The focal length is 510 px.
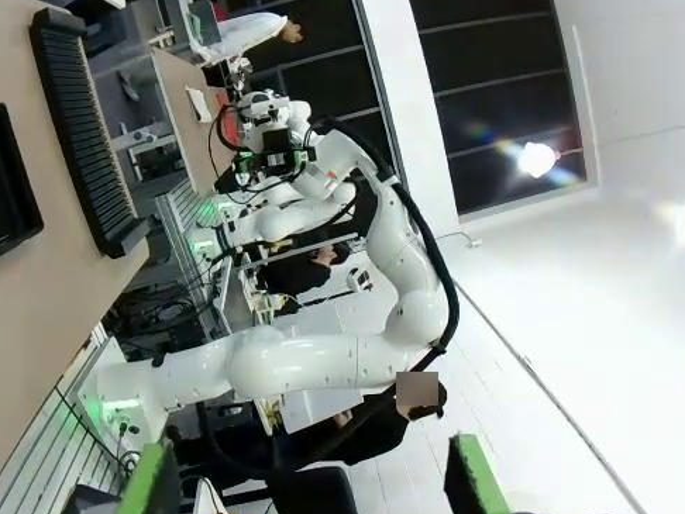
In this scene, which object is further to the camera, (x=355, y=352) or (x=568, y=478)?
(x=568, y=478)

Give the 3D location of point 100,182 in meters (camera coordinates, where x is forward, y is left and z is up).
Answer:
(0.878, 0.453, 0.146)

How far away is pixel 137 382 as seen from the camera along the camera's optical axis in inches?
36.66

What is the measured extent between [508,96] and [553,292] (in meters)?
2.309

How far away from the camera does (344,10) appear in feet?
15.391

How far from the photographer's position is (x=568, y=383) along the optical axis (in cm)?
283.4

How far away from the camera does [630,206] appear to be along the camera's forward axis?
449.1cm

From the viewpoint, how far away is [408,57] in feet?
15.754

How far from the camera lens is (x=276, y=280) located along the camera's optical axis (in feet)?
11.188

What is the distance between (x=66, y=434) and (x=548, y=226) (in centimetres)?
470.0

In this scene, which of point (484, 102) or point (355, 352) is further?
point (484, 102)

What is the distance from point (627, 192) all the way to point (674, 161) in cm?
79.6

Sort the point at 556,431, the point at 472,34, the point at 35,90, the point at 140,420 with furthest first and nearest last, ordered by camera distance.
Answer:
1. the point at 472,34
2. the point at 556,431
3. the point at 140,420
4. the point at 35,90

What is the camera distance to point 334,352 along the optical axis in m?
0.982

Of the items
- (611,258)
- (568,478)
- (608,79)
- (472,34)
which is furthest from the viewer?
(472,34)

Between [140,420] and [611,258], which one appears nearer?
[140,420]

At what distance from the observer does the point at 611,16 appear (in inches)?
153.69

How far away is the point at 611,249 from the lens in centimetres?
395.2

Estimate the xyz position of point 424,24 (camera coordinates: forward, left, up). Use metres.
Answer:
(4.711, -0.844, 2.338)

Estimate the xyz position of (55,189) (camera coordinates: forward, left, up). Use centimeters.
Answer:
(73.4, 46.5, 11.7)

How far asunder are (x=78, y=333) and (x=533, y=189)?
531.8cm

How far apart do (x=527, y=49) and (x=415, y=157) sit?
1.706 metres

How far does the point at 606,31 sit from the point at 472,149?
1.891 m
